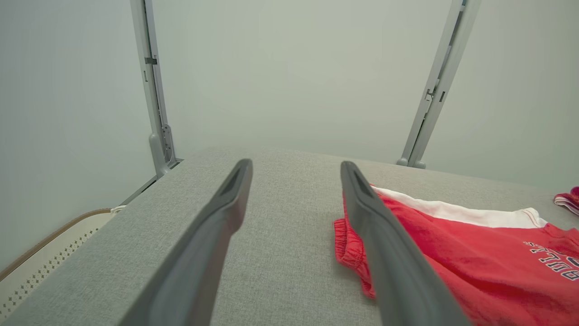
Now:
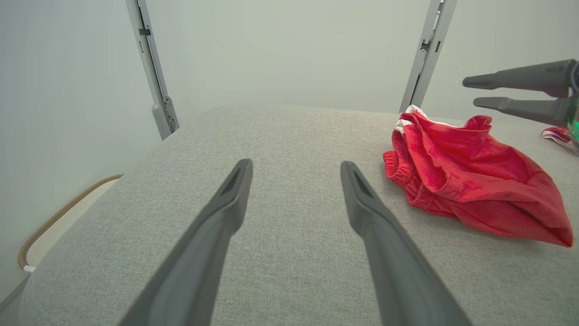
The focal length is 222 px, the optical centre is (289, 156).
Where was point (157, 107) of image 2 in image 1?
[155, 136]
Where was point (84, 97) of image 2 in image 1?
[77, 126]
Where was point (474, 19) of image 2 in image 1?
[478, 73]
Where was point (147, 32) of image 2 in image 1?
[154, 62]
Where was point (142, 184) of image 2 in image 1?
[120, 247]
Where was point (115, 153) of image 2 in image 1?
[103, 184]
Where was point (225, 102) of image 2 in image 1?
[225, 135]
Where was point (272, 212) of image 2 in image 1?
[267, 301]
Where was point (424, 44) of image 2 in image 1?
[428, 93]
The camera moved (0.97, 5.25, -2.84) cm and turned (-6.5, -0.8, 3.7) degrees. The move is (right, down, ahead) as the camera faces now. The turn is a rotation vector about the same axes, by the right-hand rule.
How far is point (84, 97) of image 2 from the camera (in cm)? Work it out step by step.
Match in image 1: (77, 126)
Lens distortion: too large to triangulate
Estimated depth: about 54.8 cm
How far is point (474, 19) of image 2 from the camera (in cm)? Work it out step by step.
Match in image 1: (478, 73)
Lens distortion: too large to triangulate
Estimated depth: about 66.8 cm
